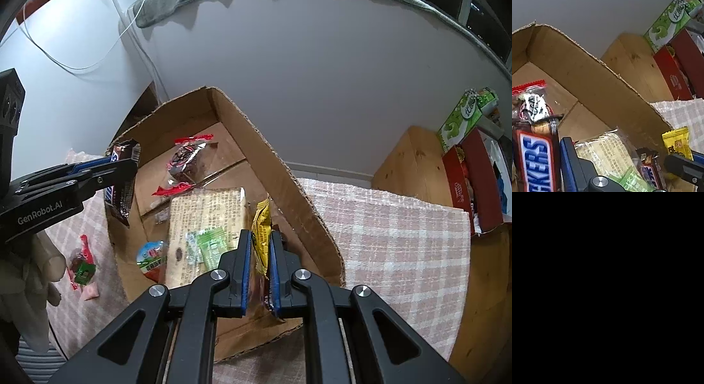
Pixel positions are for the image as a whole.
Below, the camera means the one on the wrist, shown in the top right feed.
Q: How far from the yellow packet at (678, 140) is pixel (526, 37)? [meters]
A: 0.189 m.
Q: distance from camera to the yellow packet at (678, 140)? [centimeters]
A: 19.5 cm.
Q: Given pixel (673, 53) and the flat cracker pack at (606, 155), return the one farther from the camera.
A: Pixel (673, 53).
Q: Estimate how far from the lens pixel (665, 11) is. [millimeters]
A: 819 mm.
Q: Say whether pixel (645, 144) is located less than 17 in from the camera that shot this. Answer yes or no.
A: Yes.
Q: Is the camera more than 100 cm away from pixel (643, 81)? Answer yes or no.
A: No.
